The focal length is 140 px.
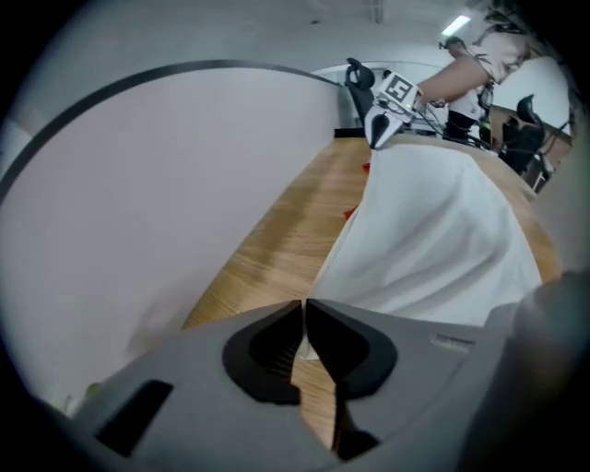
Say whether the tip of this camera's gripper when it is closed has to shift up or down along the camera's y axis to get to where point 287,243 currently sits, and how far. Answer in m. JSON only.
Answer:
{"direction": "up", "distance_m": 0.039}

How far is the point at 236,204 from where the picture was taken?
18.1 cm

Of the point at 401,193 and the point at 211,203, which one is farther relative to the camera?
the point at 401,193

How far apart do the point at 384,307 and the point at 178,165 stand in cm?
24.4

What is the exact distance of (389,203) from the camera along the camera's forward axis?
18.1cm

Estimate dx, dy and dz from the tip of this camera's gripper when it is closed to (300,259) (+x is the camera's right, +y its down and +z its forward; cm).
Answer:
(-0.8, -2.2, 5.4)

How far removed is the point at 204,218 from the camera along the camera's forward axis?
0.468 ft

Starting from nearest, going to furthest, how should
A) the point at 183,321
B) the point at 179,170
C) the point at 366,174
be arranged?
the point at 179,170, the point at 183,321, the point at 366,174

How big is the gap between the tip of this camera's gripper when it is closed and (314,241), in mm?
80

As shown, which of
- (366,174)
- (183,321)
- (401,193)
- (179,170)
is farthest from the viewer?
(366,174)

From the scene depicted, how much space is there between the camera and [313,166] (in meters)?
0.344

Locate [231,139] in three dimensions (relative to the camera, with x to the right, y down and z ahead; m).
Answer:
(-0.088, -0.121, 0.149)

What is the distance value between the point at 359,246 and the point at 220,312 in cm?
17.6

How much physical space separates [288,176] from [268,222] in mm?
119

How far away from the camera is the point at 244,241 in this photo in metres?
0.203

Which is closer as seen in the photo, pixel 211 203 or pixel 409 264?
pixel 409 264

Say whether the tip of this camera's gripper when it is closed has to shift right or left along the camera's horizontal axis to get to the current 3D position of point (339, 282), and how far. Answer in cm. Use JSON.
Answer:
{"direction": "right", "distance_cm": 3.3}

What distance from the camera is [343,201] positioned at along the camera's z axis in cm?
21.9

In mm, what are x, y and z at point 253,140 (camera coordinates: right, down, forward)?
(-70, -138, 179)

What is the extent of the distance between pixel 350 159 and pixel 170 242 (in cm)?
40.6

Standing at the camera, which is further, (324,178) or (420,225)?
(324,178)

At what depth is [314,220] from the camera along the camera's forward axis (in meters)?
0.203

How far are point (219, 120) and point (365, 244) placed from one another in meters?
0.228

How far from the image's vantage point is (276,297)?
0.137 metres

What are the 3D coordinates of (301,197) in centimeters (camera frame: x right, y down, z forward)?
(0.4, -6.6, 25.2)

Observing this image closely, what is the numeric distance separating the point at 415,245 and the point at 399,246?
1.8 cm

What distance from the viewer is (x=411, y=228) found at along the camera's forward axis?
0.145 meters
